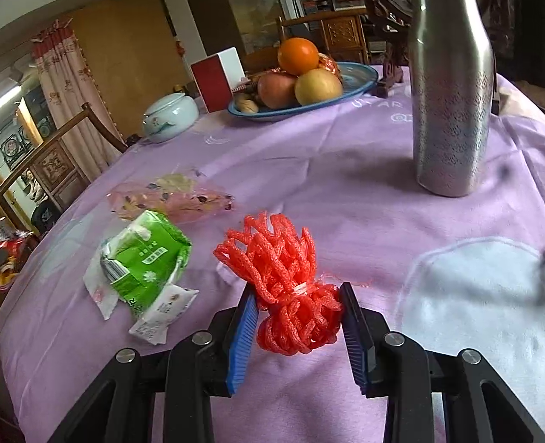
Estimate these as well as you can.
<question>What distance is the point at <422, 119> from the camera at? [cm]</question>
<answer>About 17.7 cm.</answer>
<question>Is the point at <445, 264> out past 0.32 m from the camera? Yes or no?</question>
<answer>no</answer>
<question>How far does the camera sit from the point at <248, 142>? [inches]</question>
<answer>It's 14.1 in away.</answer>
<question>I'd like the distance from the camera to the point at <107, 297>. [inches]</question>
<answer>About 8.2 in.</answer>
